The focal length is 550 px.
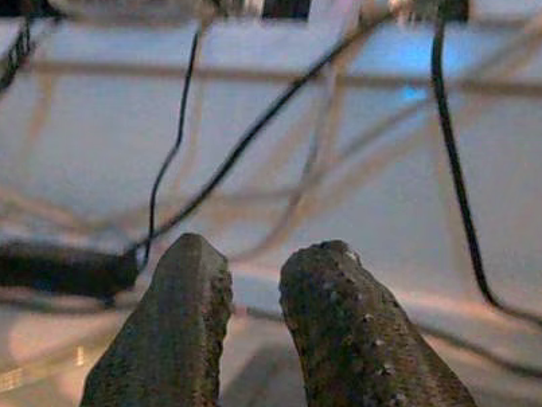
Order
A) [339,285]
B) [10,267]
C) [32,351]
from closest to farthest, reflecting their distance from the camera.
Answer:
[339,285]
[32,351]
[10,267]

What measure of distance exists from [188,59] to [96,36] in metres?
0.093

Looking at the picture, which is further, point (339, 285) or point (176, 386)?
point (339, 285)

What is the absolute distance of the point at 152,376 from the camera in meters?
0.063

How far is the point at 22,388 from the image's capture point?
0.296 m

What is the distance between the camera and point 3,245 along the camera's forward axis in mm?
486

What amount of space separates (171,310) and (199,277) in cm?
1.1

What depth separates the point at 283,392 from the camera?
328 millimetres

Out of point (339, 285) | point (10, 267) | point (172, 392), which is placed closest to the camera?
point (172, 392)

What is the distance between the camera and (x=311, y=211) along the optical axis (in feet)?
1.454

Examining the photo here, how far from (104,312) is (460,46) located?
32.7cm

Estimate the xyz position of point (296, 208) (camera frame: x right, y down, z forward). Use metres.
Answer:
(0.020, 0.005, 0.446)

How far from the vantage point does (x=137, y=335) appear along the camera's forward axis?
0.071 m

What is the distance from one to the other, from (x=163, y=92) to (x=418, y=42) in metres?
0.213

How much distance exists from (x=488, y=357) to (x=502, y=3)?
0.798 feet

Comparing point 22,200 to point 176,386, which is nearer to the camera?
point 176,386

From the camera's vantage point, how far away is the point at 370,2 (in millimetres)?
411

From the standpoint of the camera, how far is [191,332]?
0.070m

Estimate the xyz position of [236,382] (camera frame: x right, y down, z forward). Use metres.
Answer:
(-0.022, 0.112, 0.331)

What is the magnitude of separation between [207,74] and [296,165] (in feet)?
0.350

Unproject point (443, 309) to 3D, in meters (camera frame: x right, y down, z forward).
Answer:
(0.130, 0.082, 0.422)

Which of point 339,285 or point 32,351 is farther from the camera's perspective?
point 32,351

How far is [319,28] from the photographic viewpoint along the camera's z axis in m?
0.405
